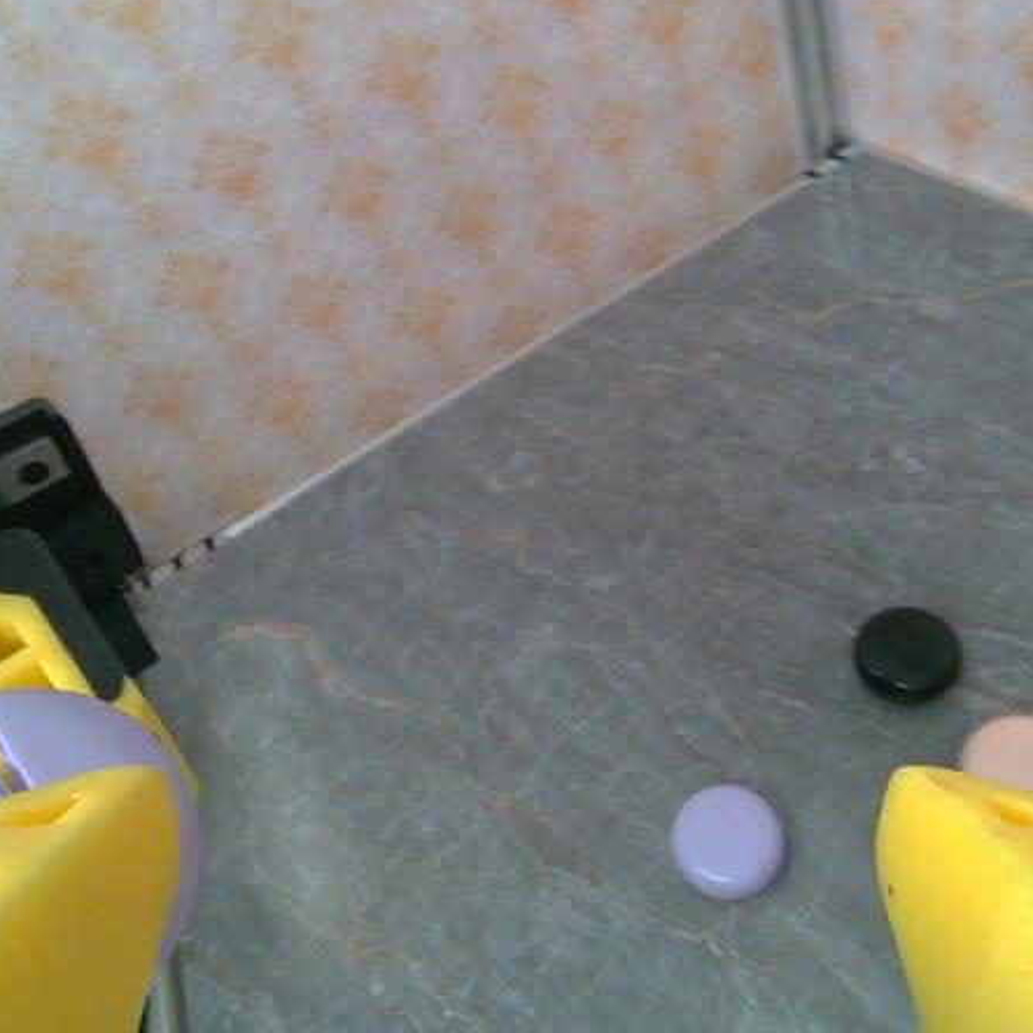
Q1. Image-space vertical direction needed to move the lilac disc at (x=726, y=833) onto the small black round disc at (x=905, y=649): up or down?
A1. Up

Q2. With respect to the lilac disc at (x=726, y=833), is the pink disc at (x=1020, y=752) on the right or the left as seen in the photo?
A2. Right

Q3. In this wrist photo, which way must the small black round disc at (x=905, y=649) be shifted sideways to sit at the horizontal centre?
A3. Left

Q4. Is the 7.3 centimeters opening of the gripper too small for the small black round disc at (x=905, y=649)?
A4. No

